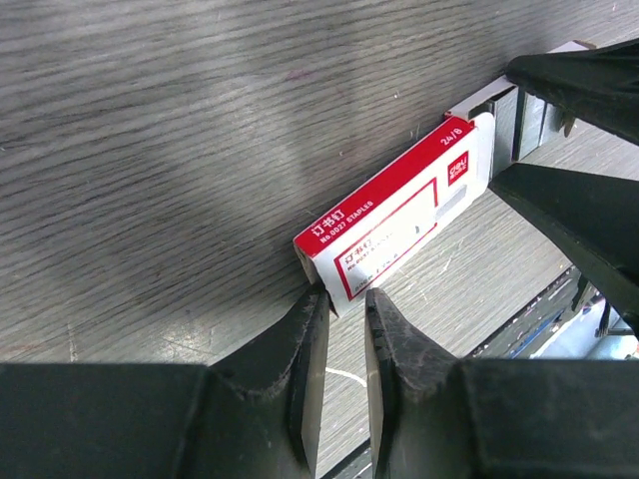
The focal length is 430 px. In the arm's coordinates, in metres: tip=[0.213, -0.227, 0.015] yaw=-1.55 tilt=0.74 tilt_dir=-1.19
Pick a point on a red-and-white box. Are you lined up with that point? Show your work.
Red-and-white box: pixel (353, 246)
Where the gripper would land if it went straight down: (342, 293)
Error right in the picture ≈ -0.001 m
Error up in the picture ≈ 0.025 m
Picture right, in the arm's axes = (cos(yaw), sin(yaw)) = (cos(-1.55), sin(-1.55)) = (0.021, -1.000)
Picture up, in the arm's axes = (-sin(yaw), cos(yaw)) = (1.000, 0.021)
Move = error right × picture right + error up × picture up = -0.001 × (0.021, -1.000) + 0.025 × (1.000, 0.021) = (0.025, 0.002) m
Goal = tip + move = (0.213, -0.227) + (0.025, 0.002) = (0.238, -0.225) m
Length of the move = √(0.025² + 0.002²) = 0.025 m
Lined up (within 0.02 m)? 0.025 ≥ 0.02, so no
